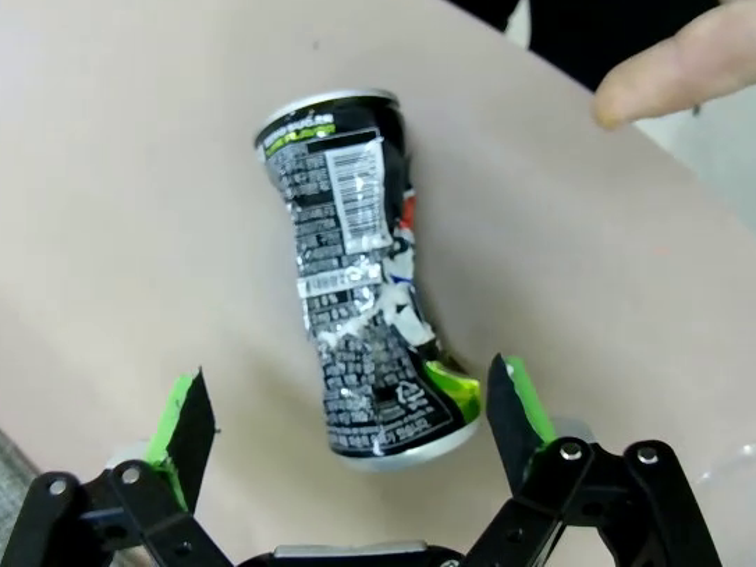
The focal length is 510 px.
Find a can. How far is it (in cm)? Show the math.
Position in the image: (401, 407)
Opposite edges: (324, 93), (416, 462)
Apparent size = √((416 − 324)² + (462 − 93)²) = 380 px
True size ≈ 11.0 cm
Distance from the camera = focal length × true size / apparent size = 510 × 11.0 / 380 = 14.8 cm
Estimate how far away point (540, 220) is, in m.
0.183
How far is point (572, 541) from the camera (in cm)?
17.0
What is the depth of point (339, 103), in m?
0.145
